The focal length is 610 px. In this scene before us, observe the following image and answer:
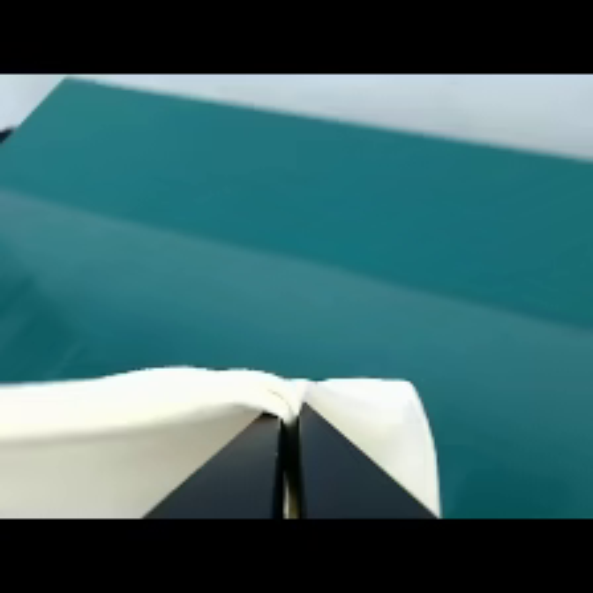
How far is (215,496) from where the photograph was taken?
111 mm

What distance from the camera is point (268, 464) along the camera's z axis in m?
0.125
